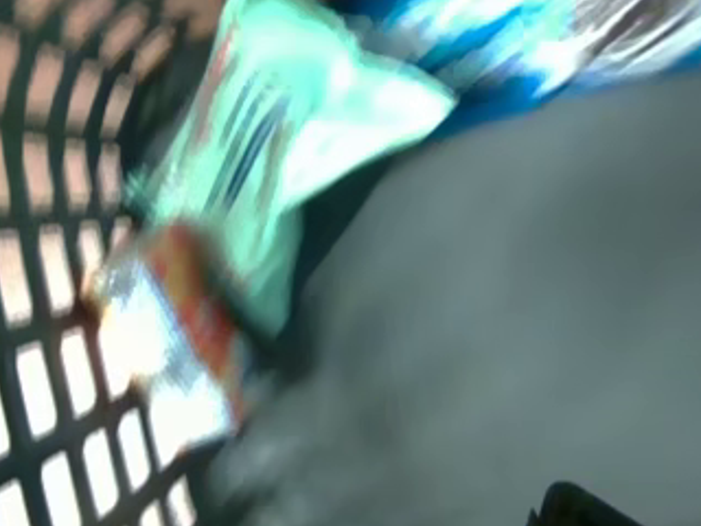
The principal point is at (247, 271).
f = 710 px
hey, could you tell me where the green packet is compared to the gripper's fingertips? i'd like x, y, z in inches, with the camera's axes being x right, y down, z forward.
(0.8, -3.3, 4.7)
